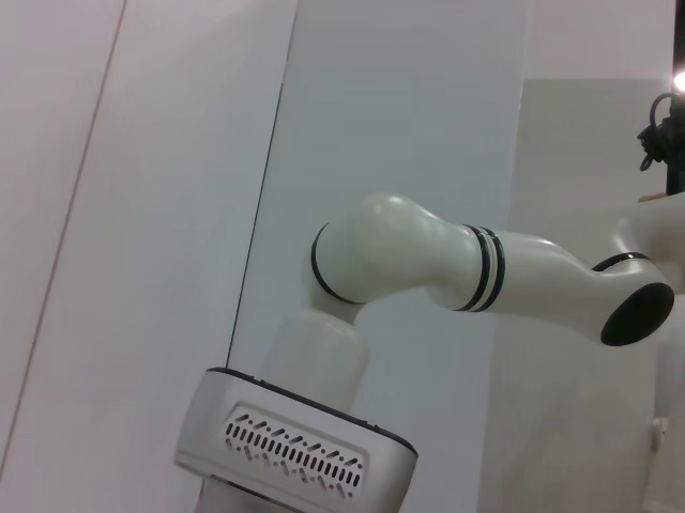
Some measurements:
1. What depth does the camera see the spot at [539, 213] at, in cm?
Roughly 185.2 cm.
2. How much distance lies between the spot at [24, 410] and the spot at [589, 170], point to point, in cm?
About 166.0 cm, straight-line.
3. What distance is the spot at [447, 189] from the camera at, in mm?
Close to 991 mm.
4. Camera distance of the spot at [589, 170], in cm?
Roughly 186.4 cm from the viewpoint.
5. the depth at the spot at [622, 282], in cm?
54.2 cm.
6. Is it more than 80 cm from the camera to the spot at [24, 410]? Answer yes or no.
No
